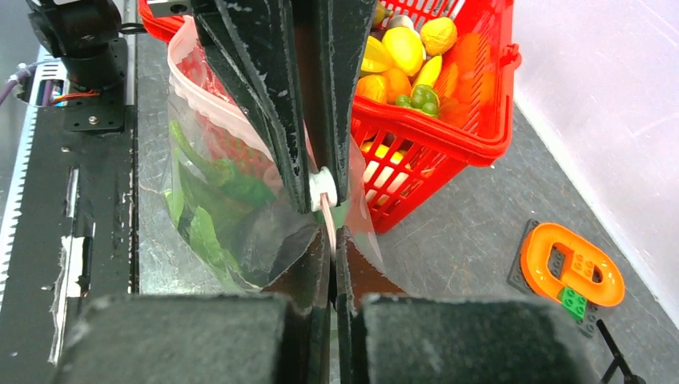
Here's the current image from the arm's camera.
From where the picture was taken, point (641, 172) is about 21.5 inches away.
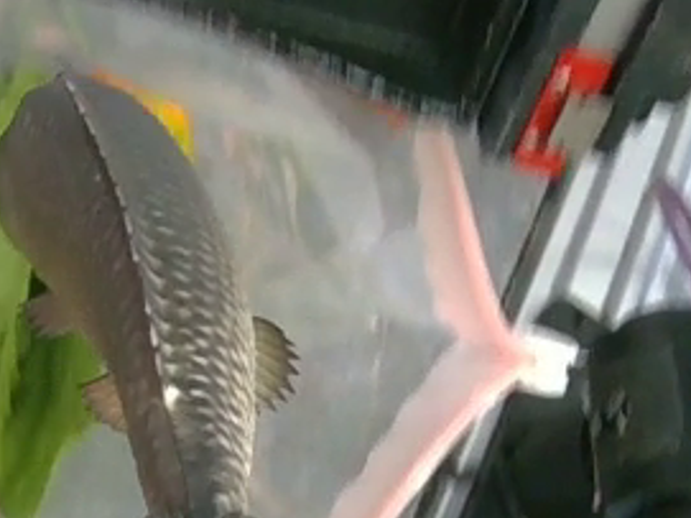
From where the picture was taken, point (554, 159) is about 6.7 inches away.
